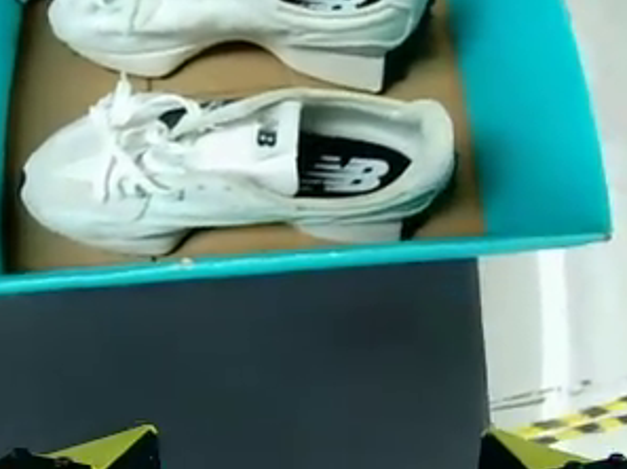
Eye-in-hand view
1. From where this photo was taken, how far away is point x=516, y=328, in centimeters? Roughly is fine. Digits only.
111
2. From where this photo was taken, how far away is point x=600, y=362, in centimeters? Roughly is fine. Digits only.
111
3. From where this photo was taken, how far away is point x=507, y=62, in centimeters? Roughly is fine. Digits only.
26
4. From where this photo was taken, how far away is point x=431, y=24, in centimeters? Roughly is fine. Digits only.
34
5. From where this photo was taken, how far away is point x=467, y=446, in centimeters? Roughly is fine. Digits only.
32
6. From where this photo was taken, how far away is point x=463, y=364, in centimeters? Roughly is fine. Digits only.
33
